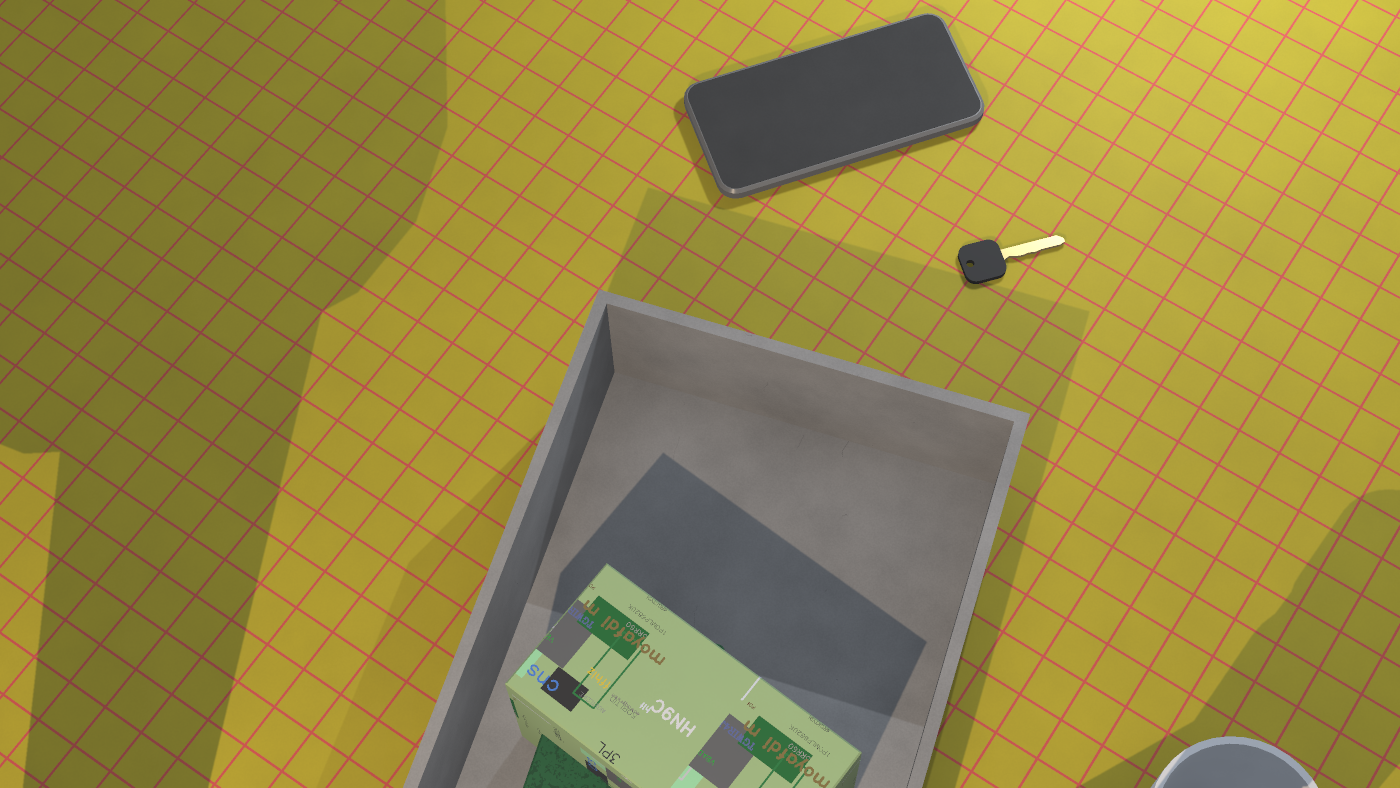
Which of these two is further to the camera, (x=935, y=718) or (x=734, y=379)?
(x=734, y=379)

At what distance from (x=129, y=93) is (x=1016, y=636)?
528mm

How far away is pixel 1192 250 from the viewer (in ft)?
3.389

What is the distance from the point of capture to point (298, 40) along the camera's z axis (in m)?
1.091

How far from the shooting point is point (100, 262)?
1.038 m

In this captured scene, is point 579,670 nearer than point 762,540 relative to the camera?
Yes

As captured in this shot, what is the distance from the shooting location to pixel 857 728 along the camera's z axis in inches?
36.64

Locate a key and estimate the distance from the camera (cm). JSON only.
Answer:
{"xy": [995, 257], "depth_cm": 102.9}

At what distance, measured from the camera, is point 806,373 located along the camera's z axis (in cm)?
93.8

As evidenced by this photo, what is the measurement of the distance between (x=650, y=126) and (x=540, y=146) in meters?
0.057

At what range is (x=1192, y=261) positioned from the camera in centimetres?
103.0

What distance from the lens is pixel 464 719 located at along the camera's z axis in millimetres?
899

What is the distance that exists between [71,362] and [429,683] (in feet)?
0.801

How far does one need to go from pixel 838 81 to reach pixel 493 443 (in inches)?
10.21

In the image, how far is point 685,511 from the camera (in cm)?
97.5

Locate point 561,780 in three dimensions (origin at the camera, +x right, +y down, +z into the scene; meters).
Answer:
(-0.058, 0.163, 0.883)

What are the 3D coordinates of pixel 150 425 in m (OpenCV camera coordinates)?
(-0.263, 0.015, 1.000)

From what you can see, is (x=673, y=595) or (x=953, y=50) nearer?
(x=673, y=595)
